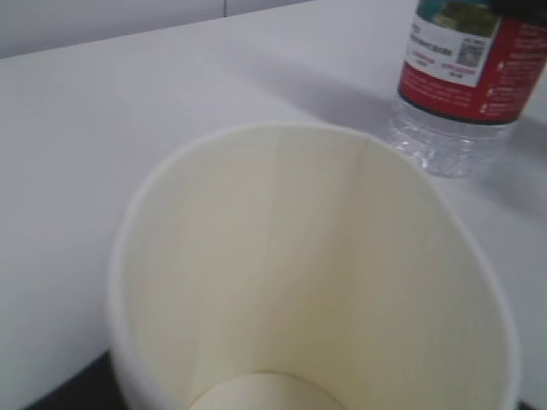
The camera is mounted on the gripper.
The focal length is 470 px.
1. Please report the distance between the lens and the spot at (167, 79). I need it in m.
0.325 meters
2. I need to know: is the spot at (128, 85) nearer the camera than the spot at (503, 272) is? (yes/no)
no
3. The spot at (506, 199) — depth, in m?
0.250 meters
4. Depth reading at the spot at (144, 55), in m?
0.353 meters
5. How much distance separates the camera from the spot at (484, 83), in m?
0.232 meters
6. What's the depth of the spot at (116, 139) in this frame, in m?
0.259 meters
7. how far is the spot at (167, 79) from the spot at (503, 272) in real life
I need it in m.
0.242 meters
